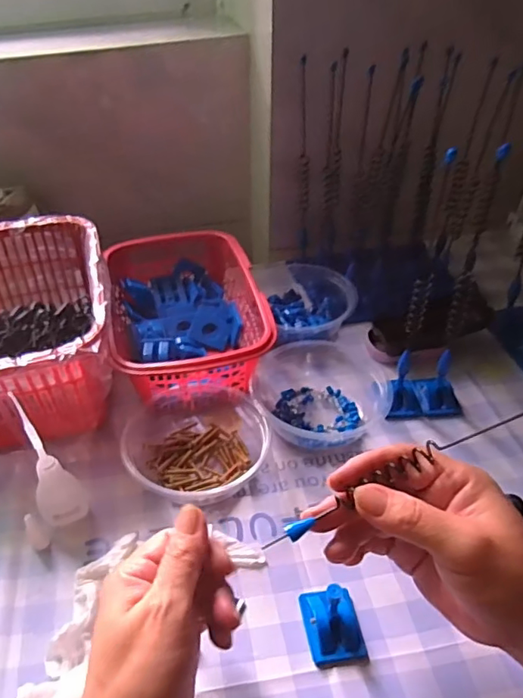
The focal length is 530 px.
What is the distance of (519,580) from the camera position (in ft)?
0.796

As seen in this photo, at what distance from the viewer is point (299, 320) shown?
1.802ft

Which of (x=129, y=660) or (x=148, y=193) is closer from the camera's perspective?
(x=129, y=660)

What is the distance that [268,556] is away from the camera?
0.379 meters

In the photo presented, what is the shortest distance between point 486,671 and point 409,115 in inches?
19.90

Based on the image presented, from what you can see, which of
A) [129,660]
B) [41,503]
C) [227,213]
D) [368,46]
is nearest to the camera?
[129,660]

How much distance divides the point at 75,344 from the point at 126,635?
0.715 feet

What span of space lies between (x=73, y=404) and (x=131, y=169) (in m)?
0.467

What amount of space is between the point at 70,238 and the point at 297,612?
0.421 meters

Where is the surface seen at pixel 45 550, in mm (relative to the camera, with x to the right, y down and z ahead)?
(-164, 153, 381)

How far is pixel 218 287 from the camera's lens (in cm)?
59.5

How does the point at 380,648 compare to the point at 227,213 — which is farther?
the point at 227,213

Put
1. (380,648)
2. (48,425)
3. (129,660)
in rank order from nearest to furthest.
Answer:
(129,660), (380,648), (48,425)

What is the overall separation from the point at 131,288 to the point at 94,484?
0.220 m

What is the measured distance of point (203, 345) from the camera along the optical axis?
0.546 metres

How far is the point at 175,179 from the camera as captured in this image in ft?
2.576

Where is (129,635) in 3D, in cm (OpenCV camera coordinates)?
(-6.3, 13.6, 23.9)

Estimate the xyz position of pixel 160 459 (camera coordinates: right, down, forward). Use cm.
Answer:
(-8.5, 9.2, 43.2)

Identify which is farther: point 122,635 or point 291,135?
point 291,135

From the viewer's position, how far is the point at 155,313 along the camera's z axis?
1.861ft

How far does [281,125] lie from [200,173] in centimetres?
23.6

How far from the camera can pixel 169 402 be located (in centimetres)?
46.8

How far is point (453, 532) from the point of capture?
0.249 meters
